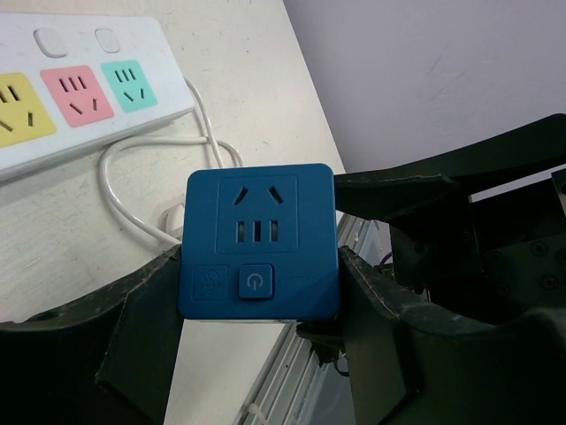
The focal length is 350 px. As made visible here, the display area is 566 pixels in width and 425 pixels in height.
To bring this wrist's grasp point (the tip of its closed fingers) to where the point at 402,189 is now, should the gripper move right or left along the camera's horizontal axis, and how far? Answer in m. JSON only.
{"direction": "right", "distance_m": 0.066}

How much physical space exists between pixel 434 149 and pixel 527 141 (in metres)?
0.536

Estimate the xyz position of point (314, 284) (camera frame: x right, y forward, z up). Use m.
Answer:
(0.013, 0.123, -0.024)

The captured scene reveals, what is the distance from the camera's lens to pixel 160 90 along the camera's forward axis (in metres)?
0.265

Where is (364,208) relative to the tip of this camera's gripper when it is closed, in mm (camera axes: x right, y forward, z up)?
(52, 35, 21)

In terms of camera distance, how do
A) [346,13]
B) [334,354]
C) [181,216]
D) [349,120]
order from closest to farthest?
1. [181,216]
2. [334,354]
3. [346,13]
4. [349,120]

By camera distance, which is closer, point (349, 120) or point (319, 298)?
point (319, 298)

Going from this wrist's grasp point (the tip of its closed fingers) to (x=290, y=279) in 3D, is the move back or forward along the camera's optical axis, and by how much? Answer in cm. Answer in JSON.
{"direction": "back", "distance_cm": 2.6}

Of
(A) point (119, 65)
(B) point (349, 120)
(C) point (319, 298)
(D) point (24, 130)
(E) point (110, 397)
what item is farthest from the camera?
(B) point (349, 120)

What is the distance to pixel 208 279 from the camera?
12.6cm

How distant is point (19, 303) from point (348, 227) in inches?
20.97

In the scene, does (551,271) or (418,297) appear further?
(551,271)

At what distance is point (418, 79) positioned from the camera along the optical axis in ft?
1.976

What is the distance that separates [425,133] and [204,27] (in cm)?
44.4

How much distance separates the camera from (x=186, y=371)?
10.83 inches

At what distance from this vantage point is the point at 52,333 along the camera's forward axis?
0.059m

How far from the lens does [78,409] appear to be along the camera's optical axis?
0.070m

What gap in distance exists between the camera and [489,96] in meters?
0.576

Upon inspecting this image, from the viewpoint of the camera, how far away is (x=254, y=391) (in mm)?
339

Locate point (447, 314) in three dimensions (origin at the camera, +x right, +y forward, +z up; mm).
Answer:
(38, 77, -22)

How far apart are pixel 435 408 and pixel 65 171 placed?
240 mm

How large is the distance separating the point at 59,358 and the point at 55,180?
0.192 meters

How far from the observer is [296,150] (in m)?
0.518

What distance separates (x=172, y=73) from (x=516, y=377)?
0.971 feet

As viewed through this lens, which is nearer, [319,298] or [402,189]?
[319,298]

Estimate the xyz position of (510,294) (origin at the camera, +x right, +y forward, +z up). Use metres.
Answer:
(0.107, 0.156, -0.036)

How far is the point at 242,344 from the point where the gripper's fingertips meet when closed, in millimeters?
219
